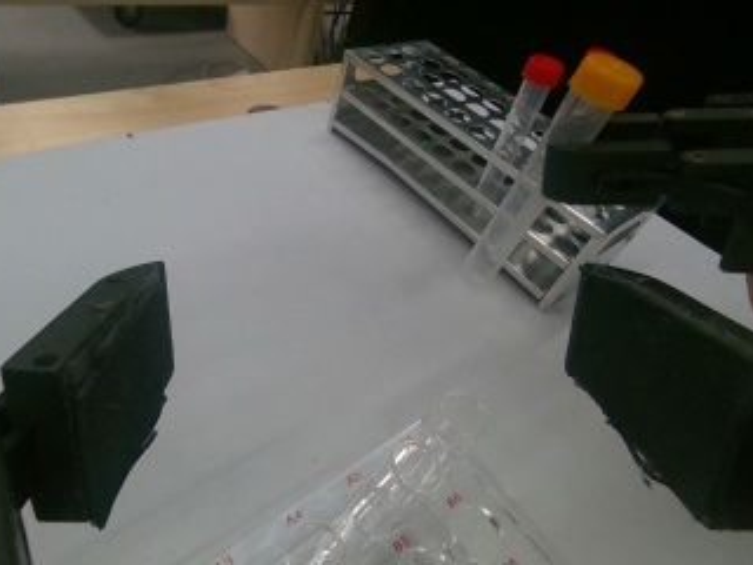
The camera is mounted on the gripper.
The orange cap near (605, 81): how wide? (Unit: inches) 0.8 inches.
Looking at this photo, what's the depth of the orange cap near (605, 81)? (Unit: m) 0.175 meters.
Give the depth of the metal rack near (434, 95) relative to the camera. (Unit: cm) 38.9 centimeters.
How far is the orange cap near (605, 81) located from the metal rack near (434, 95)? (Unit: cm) 22.7 centimeters.
